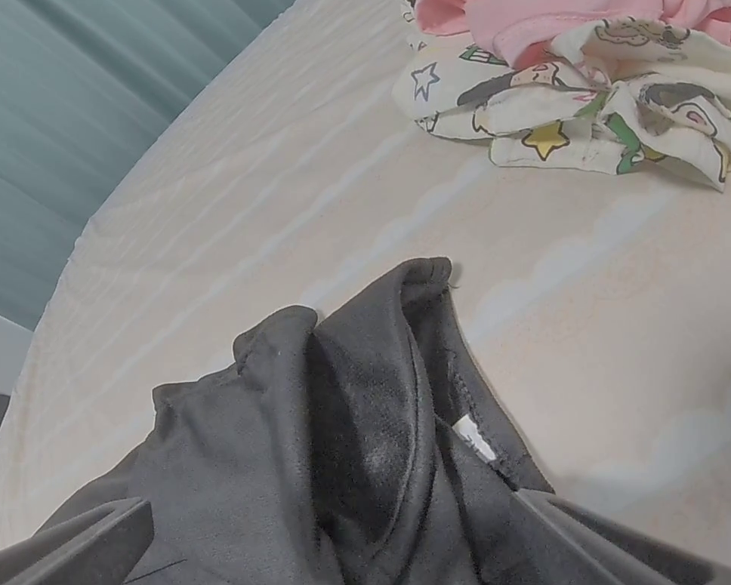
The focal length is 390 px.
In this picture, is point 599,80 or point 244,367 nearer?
point 599,80

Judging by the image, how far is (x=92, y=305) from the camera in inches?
21.83

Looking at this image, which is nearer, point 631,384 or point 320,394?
point 631,384

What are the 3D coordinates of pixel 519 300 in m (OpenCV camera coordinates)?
(0.061, 0.003, 0.151)

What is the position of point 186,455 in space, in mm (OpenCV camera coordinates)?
(-97, 90, 191)

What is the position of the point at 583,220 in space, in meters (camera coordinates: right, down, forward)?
(0.089, -0.030, 0.150)

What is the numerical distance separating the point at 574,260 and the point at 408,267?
65 millimetres

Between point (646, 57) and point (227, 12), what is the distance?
1.470 meters

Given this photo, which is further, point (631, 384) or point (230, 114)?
point (230, 114)

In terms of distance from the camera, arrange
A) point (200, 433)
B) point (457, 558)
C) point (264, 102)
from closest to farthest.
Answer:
1. point (457, 558)
2. point (200, 433)
3. point (264, 102)

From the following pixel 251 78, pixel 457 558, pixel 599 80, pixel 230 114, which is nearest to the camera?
pixel 457 558

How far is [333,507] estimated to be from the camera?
128mm

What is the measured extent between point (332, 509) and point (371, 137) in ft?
0.797

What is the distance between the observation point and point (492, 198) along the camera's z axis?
7.22 inches

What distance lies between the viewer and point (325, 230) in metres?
0.251

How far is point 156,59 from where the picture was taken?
119.4cm

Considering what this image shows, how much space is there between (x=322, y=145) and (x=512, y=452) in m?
0.276

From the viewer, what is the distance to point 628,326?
12.2 cm

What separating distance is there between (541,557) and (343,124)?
0.316 metres

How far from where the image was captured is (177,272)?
372mm

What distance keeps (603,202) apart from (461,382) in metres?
0.094

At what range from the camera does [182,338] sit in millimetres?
295

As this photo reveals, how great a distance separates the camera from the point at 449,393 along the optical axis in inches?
5.72
